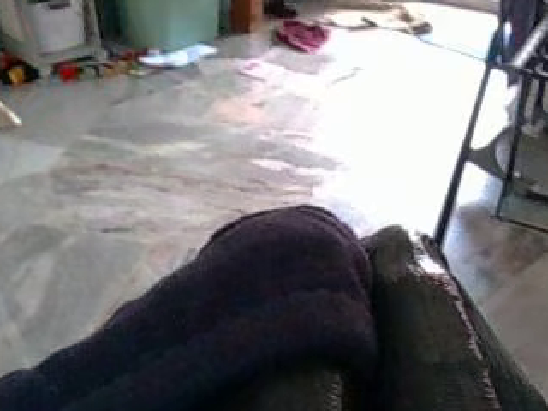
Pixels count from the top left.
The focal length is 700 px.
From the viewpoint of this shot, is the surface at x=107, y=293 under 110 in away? yes
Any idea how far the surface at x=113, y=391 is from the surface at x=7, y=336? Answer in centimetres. Best guess: 122.0 cm.
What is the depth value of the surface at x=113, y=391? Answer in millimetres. 74 mm or so.
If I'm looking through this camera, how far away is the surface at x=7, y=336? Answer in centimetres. Around 119.3 cm.
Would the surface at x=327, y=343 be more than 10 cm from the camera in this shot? no
